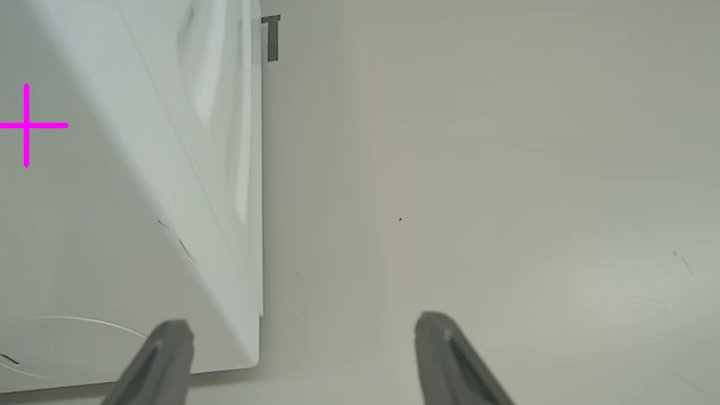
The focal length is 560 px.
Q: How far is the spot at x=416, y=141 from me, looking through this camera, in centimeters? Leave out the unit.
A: 51.5
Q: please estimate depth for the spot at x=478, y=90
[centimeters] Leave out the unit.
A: 54.6
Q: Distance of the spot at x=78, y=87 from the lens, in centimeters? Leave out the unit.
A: 17.2
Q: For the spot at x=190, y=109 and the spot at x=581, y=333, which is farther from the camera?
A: spot at x=581, y=333
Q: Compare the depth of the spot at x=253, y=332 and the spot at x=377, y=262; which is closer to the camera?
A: spot at x=253, y=332
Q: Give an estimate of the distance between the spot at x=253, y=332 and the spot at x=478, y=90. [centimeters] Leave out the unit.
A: 32.0
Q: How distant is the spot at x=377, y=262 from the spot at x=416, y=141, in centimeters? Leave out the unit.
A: 12.8
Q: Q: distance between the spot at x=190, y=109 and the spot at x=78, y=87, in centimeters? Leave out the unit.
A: 10.5
